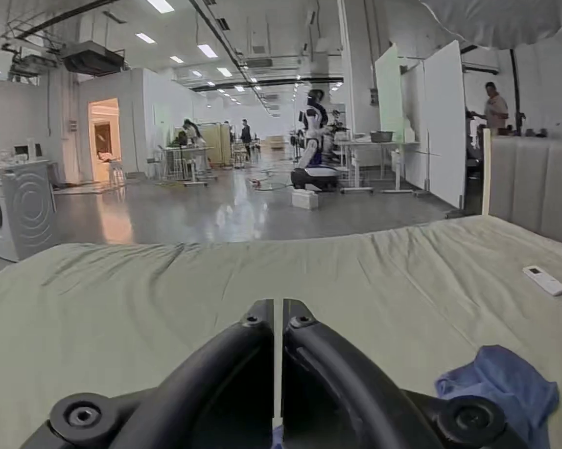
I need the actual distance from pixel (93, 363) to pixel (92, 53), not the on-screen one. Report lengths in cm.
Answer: 705.6 centimeters
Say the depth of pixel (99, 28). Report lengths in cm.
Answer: 478.5 centimeters
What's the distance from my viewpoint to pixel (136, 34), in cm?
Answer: 563.9 centimeters
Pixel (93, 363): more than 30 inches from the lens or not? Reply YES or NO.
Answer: NO
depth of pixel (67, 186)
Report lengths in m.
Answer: 5.726 meters
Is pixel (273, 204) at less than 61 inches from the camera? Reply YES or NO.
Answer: NO
